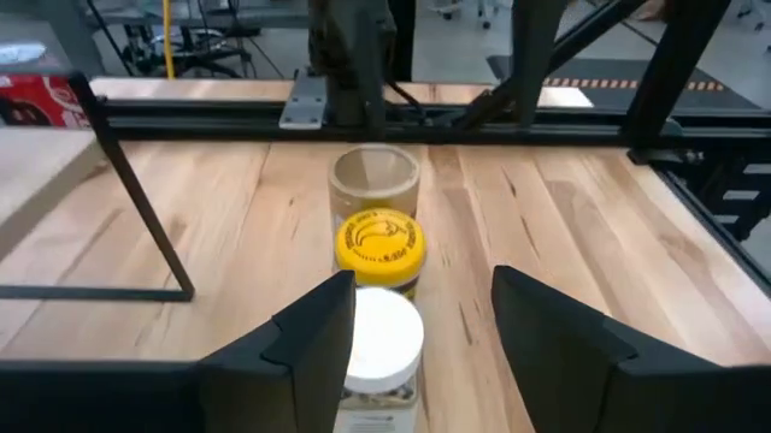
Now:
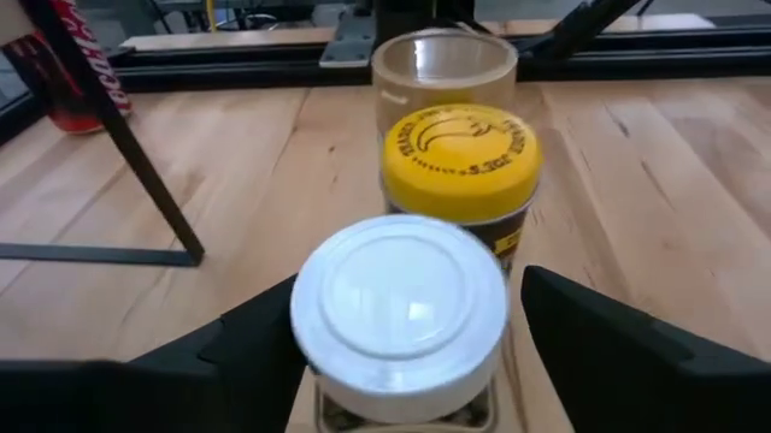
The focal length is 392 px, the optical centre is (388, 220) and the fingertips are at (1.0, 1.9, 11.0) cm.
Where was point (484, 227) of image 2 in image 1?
[397, 287]
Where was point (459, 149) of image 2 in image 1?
[379, 245]
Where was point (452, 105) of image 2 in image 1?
[377, 209]
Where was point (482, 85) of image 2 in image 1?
[396, 196]
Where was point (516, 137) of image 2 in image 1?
[411, 236]
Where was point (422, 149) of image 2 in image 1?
[358, 244]
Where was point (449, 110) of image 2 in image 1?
[375, 214]
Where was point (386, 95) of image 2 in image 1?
[336, 197]
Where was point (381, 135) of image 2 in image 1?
[334, 227]
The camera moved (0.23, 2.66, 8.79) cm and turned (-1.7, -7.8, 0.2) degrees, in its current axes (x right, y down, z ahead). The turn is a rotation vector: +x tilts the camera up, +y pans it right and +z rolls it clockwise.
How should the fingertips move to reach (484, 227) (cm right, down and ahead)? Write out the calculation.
Match in image 1: (397, 287)
Lens distortion: small
Without the rotation = (397, 287) rotated by (1.7, 7.8, -0.2) degrees = (451, 276)
Shift in y = 276 - 227 = 49 px
Pixels from centre = 276 - 220 = 56 px
Depth = (focal length * move down - pixels from centre * move ahead) / shift = (392 * 2.66 - 56 * 8.79) / 49 = (1042.72 - 492.24) / 49 = 550.48 / 49 = 11.2 cm
Right of the camera = (x - centre x) * depth / focal length = (484 - 388) * 11.2 / 392 = 2.7 cm
Down from the camera = (y - centre y) * depth / focal length = (227 - 220) * 11.2 / 392 = 0.2 cm
Offset = (right, down, depth) - fingertips = (2.7, 0.2, 11.2) - (1.0, 1.9, 11.0) = (1.7, -1.7, 0.2) cm
Between the fingers? maybe
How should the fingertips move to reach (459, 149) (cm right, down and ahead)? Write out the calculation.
Match in image 1: (379, 245)
Lens distortion: small
Without the rotation = (379, 245) rotated by (1.7, 7.8, -0.2) degrees = (433, 233)
Shift in y = 233 - 149 = 84 px
Pixels from centre = 233 - 220 = 13 px
Depth = (focal length * move down - pixels from centre * move ahead) / shift = (392 * 2.66 - 13 * 8.79) / 84 = (1042.72 - 114.27) / 84 = 928.45 / 84 = 11.1 cm
Right of the camera = (x - centre x) * depth / focal length = (459 - 388) * 11.1 / 392 = 2.0 cm
Down from the camera = (y - centre y) * depth / focal length = (149 - 220) * 11.1 / 392 = -2.0 cm
Offset = (right, down, depth) - fingertips = (2.0, -2.0, 11.1) - (1.0, 1.9, 11.0) = (1.0, -3.9, 0.1) cm
Between the fingers? no
